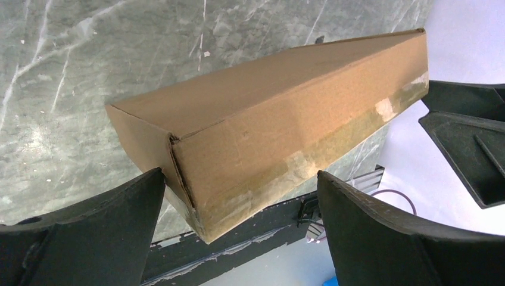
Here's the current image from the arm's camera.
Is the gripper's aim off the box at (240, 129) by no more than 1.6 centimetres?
no
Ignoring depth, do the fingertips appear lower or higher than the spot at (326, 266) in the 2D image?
higher
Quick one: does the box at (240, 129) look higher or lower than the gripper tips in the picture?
higher
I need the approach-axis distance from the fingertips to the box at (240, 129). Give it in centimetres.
0.7 centimetres
